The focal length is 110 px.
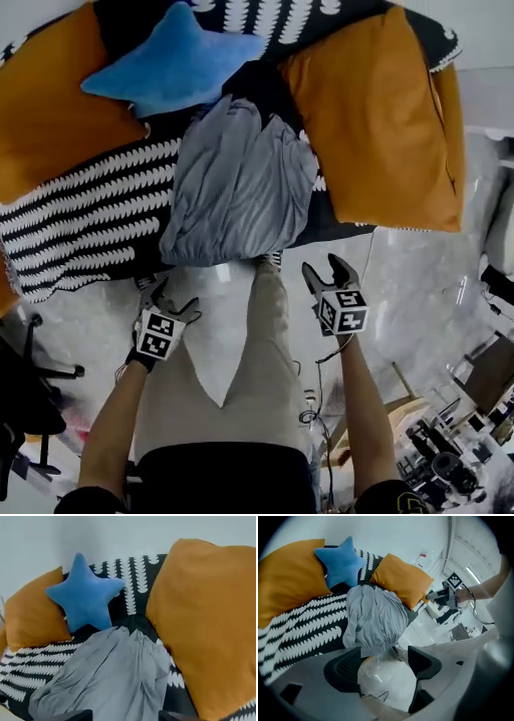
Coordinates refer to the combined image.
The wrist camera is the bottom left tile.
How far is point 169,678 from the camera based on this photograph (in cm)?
28.8

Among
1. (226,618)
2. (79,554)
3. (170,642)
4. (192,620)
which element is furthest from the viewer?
(79,554)

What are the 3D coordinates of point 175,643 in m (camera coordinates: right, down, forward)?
(0.140, 0.069, 0.319)

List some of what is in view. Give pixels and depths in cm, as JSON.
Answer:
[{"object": "shorts", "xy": [107, 683], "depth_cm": 29.9}]

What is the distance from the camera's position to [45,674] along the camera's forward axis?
37.0 centimetres

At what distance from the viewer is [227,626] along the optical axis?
0.18 m

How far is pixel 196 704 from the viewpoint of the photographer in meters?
0.20

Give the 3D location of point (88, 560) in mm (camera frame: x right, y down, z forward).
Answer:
(-216, -336, 634)

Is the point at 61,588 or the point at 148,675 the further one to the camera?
the point at 61,588

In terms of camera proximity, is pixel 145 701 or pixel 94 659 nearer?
pixel 145 701

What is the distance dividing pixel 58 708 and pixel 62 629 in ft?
1.29

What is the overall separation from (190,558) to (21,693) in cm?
80.4

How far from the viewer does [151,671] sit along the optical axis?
297mm

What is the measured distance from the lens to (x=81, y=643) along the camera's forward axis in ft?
1.67

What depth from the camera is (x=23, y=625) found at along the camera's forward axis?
53.4 cm

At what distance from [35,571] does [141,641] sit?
0.82 m

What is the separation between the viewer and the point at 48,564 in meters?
0.64

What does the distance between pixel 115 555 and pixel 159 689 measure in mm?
652
